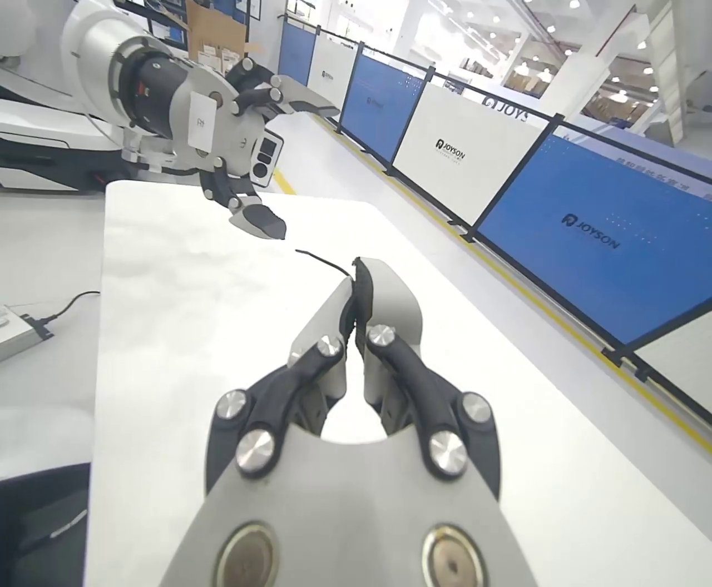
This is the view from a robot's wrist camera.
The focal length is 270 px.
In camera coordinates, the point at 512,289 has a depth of 2.02 metres.
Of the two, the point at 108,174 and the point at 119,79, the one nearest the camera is the point at 119,79.
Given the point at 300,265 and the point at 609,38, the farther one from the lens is the point at 609,38.
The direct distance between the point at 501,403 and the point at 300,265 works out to 0.39 metres.
